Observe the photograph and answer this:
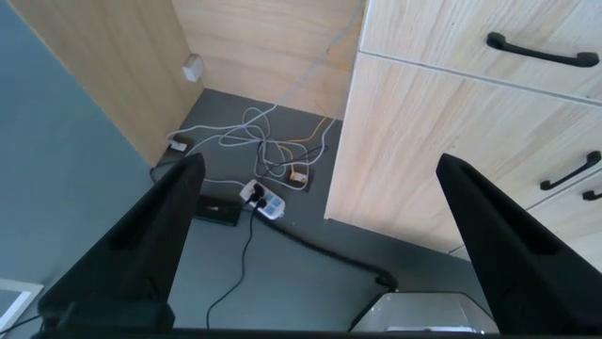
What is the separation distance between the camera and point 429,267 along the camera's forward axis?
104.9 cm

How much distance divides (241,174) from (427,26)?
2.887ft

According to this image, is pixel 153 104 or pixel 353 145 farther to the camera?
pixel 153 104

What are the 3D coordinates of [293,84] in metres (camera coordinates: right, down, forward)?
(-0.031, -0.339, 1.198)

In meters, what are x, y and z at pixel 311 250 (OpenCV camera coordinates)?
(0.032, 0.259, 1.067)

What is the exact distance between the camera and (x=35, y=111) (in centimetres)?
128.7

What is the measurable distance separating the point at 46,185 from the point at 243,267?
0.774m

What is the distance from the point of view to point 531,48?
0.410 m

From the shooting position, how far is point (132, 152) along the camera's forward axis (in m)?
1.218

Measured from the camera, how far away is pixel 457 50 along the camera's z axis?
0.440 meters

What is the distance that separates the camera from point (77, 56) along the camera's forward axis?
0.813 m

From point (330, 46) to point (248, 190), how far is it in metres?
0.559

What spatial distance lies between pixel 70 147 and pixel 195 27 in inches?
26.27

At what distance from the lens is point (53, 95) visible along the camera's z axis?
1.333 m

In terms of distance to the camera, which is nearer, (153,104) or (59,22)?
(59,22)

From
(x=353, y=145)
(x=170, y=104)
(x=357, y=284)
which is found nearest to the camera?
(x=353, y=145)

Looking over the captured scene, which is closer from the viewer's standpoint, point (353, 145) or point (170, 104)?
point (353, 145)

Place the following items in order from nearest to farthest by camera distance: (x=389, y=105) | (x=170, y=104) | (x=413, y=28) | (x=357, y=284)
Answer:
(x=413, y=28) < (x=389, y=105) < (x=357, y=284) < (x=170, y=104)

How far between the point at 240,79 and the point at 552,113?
1.045 metres

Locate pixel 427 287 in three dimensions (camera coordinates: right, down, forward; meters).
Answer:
(0.409, 0.371, 1.036)

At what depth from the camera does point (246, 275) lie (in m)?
1.021

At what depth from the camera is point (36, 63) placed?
55.60 inches

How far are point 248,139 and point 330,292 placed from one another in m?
0.642
